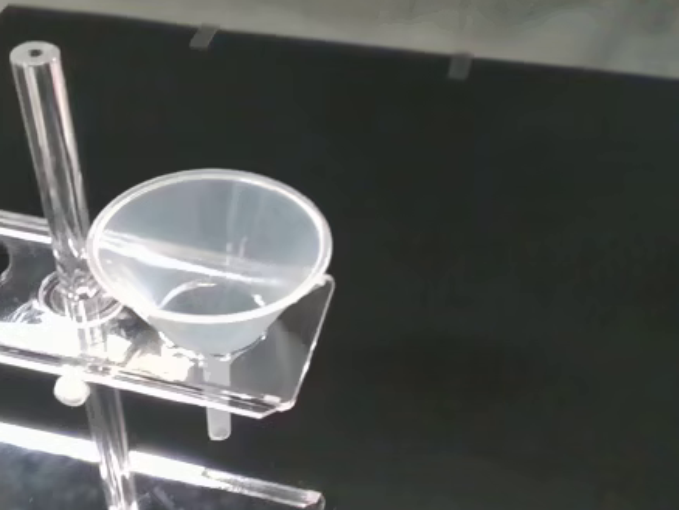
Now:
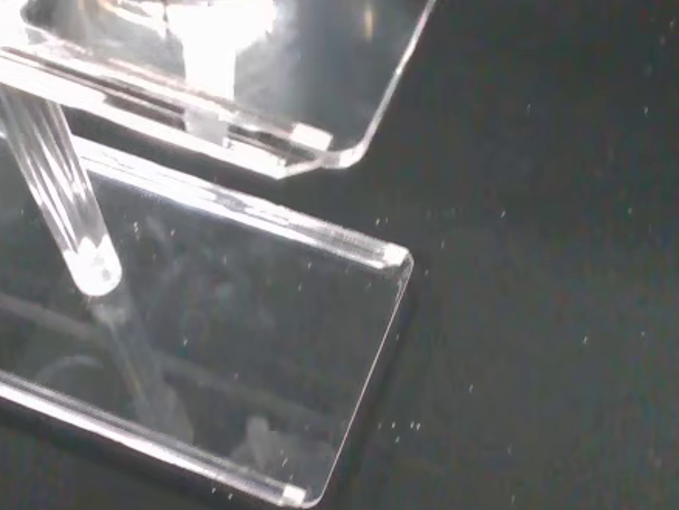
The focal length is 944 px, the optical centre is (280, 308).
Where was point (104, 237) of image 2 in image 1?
[133, 502]
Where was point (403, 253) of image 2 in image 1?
[318, 495]
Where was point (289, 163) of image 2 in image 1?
[263, 411]
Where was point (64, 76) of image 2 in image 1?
[164, 386]
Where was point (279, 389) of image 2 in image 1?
out of view
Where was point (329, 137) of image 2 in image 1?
[279, 398]
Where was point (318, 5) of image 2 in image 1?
[267, 350]
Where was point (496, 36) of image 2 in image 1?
[358, 365]
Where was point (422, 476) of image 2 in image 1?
out of view
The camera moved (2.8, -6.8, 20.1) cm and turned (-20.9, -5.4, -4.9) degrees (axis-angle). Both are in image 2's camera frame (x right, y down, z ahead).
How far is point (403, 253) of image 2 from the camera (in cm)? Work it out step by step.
In image 1: (318, 495)
Lens distortion: small
Corrected for the turn = (318, 495) rotated by (20.9, 5.4, 4.9) degrees = (407, 153)
Disparity in y = 153 − 253 = -100 px
Pixels from centre = 153 − 308 = -155 px
Depth = (focal length × move down − pixels from centre × move ahead) ÷ disparity = (944 × (-6.8) − (-155) × 20.1) ÷ (-100) = (-6419.2 − (-3115.5)) ÷ (-100) = -3303.7 ÷ (-100) = 33.0 cm
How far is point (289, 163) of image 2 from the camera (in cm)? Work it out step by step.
In image 1: (263, 411)
Lens distortion: small
Corrected for the turn = (263, 411) rotated by (20.9, 5.4, 4.9) degrees = (360, 63)
Disparity in y = 63 − 163 = -100 px
Pixels from centre = 63 − 308 = -245 px
Depth = (focal length × move down − pixels from centre × move ahead) ÷ disparity = (944 × (-6.8) − (-245) × 20.1) ÷ (-100) = (-6419.2 − (-4924.5)) ÷ (-100) = -1494.7 ÷ (-100) = 14.9 cm
